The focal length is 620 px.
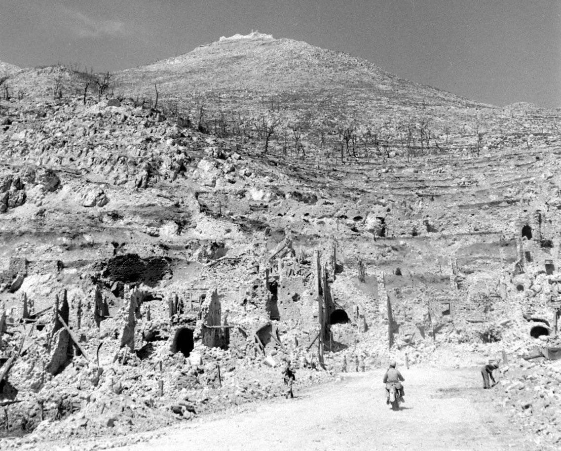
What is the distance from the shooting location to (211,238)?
2159 inches

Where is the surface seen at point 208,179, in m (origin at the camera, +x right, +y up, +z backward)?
(-7.58, 4.86, -65.69)

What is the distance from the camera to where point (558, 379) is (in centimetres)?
1628

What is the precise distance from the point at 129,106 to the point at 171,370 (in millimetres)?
59895

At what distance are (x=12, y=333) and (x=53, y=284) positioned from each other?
1649 cm

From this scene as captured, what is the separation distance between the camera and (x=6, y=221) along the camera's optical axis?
59031 mm

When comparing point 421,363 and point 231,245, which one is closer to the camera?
point 421,363

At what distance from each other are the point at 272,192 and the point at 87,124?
26.3 metres

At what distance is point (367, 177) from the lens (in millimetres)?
77688

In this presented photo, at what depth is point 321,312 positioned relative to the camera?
111ft

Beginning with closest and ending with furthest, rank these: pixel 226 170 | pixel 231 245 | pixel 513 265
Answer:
1. pixel 513 265
2. pixel 231 245
3. pixel 226 170

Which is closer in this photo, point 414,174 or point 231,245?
point 231,245

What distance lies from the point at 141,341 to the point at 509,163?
190 ft

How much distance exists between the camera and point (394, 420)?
16.0m

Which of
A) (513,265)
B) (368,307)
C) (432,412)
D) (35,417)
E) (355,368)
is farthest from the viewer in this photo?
(513,265)

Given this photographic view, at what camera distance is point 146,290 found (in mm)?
32938

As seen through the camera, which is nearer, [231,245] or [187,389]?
[187,389]

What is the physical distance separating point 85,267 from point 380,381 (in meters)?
31.7

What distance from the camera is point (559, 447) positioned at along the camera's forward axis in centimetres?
1233

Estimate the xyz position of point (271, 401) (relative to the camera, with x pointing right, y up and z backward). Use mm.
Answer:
(-329, -6161, -21750)

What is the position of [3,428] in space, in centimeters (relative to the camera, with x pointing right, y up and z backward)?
(-1049, -769, -2350)

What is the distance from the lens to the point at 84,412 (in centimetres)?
2131

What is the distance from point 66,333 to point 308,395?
1357 centimetres
